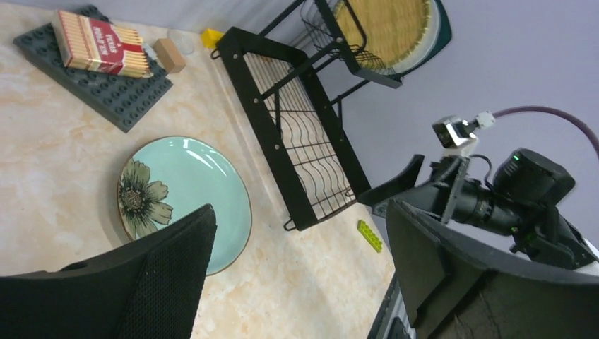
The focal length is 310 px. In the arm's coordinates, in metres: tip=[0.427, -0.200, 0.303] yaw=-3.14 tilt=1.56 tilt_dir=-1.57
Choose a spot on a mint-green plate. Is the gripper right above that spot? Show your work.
Mint-green plate: at (179, 176)
Where the gripper would land: (102, 315)
Error right in the picture ≈ 0.025 m
Error up in the picture ≈ 0.186 m
Picture right, in the arm's axes = (cos(yaw), sin(yaw)) = (cos(-3.14), sin(-3.14)) = (-1.000, -0.002)
Picture up, in the arm's axes = (-sin(yaw), cos(yaw)) = (0.002, -1.000)
Move = error right · picture right + error up · picture up = 0.025 · (-1.000, -0.002) + 0.186 · (0.002, -1.000) = (-0.025, -0.186) m
New position = tip + move = (0.427, -0.200) + (-0.025, -0.186) = (0.402, -0.386) m
Length of the move = √((-0.025)² + (-0.186)²) = 0.188 m
Lined up (within 0.02 m)? 0.188 ≥ 0.02, so no
